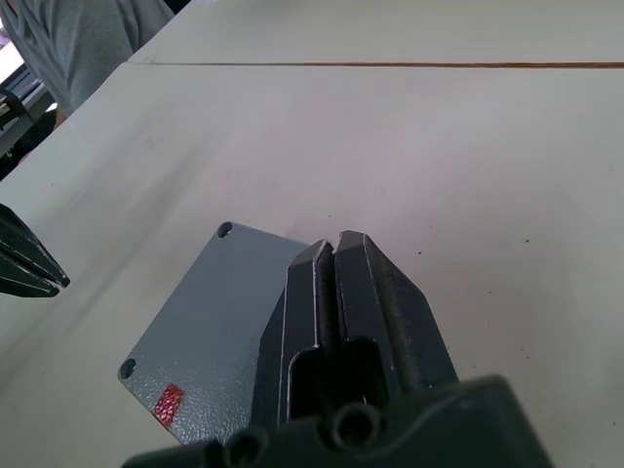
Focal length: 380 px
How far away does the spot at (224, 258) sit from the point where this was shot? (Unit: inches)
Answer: Approximately 5.1 inches.
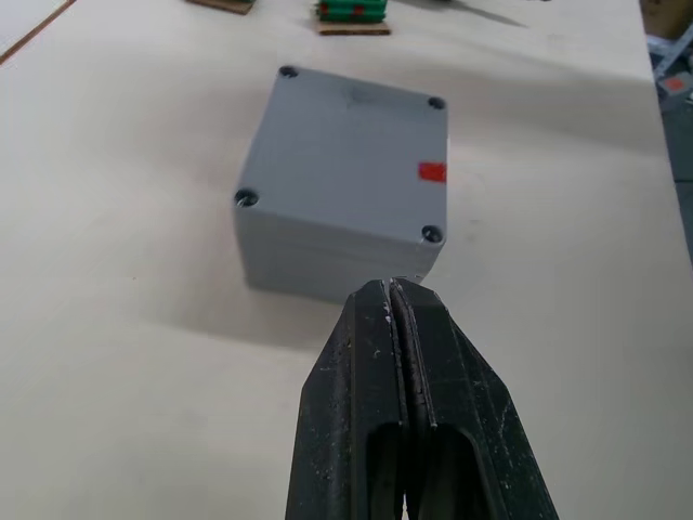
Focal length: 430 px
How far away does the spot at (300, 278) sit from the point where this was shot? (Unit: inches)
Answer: Approximately 6.6 inches.
